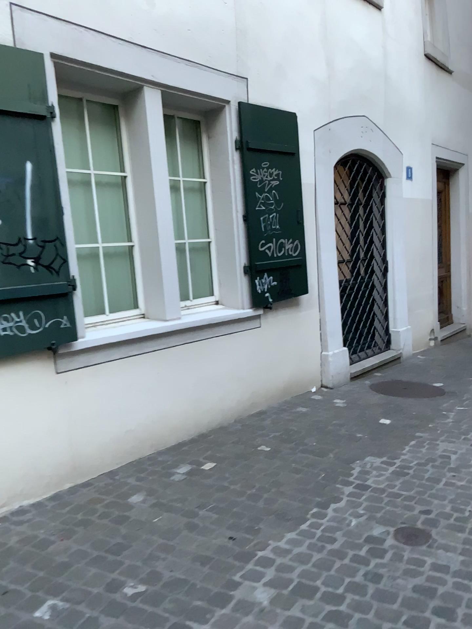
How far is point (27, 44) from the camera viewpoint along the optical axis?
2.94 meters

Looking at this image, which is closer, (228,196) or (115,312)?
(115,312)

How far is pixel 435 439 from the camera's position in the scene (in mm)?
3676

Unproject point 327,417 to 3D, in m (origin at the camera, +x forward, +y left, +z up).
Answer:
(4.32, -0.76, -0.91)

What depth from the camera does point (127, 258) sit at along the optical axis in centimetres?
394

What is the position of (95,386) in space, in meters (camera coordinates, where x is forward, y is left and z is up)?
(3.35, 0.89, -0.50)

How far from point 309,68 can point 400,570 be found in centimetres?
432

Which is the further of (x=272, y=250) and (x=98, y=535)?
(x=272, y=250)

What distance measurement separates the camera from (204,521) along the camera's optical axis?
2680 millimetres

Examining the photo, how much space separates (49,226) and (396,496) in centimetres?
245

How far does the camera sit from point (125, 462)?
11.5 ft

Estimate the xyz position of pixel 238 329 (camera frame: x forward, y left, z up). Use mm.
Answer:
(4383, -29, -181)

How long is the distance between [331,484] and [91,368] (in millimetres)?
1631

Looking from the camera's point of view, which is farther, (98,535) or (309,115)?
(309,115)

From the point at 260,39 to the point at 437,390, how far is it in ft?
11.6

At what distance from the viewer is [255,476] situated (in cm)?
320

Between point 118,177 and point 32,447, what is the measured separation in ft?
6.44

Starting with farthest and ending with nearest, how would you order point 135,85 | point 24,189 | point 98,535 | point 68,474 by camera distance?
point 135,85
point 68,474
point 24,189
point 98,535

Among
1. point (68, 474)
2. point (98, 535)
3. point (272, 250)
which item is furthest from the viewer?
point (272, 250)

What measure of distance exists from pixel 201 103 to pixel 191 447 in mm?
2682

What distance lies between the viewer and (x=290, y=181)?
15.5ft

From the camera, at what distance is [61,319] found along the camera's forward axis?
120 inches

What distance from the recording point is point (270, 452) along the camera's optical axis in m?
3.60
